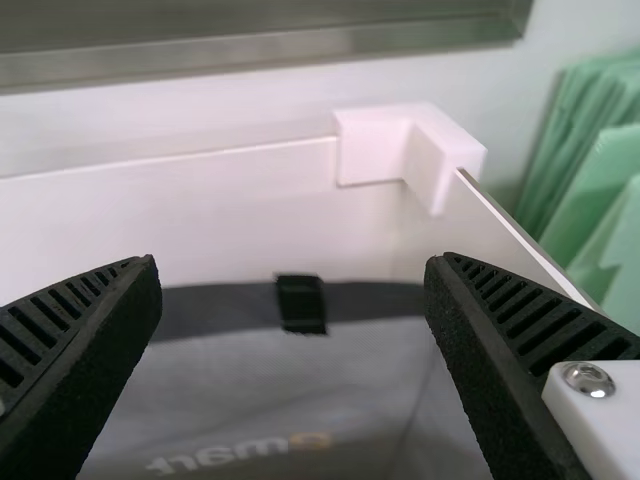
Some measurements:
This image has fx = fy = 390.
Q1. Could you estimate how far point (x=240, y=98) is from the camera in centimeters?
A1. 47.0

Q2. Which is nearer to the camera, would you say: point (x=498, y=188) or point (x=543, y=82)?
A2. point (x=543, y=82)

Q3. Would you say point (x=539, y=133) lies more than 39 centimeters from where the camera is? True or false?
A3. True

